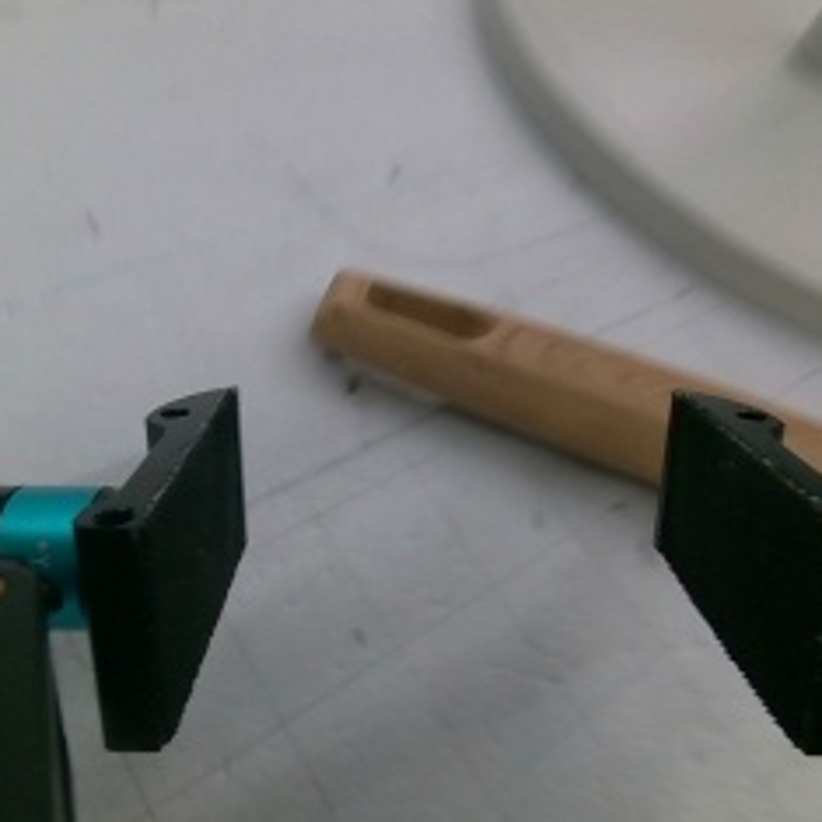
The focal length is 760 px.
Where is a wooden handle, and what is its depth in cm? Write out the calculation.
Location: (568, 390)
Opposite edges: (617, 465), (651, 362)
Size in pixels = √((651 - 617)² + (465 - 362)²) = 108 px
Physical size ≈ 1.9 cm
Depth = focal length · physical size / size in pixels = 760 · 1.9 / 108 = 13.4 cm
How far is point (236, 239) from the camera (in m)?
0.15
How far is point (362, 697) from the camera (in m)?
0.11
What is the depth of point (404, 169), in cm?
17.2
